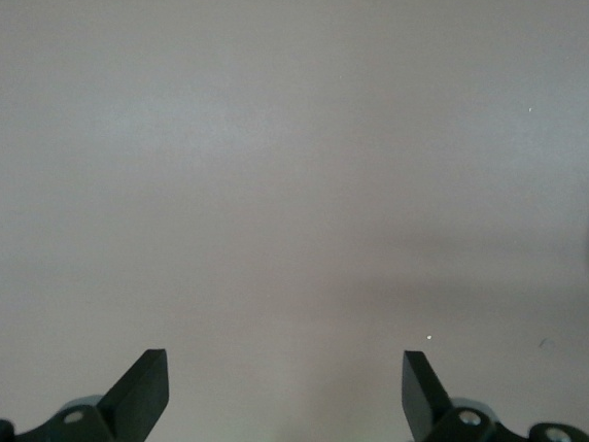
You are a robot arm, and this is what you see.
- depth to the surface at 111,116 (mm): 646
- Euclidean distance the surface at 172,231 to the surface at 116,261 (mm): 110
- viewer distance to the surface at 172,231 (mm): 662
